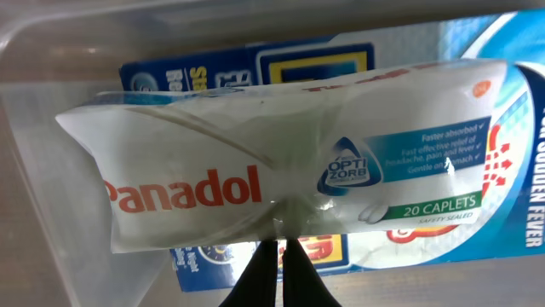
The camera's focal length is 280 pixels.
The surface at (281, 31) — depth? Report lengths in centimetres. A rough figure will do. 10 centimetres
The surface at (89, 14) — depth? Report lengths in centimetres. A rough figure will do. 12 centimetres
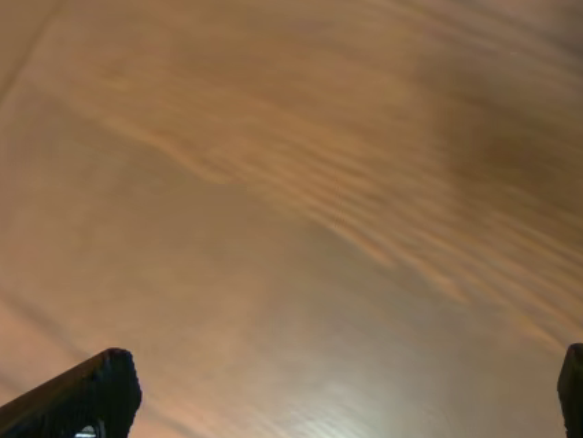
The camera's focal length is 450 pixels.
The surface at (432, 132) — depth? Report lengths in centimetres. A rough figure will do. 35 centimetres
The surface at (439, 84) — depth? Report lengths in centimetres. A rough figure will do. 35 centimetres
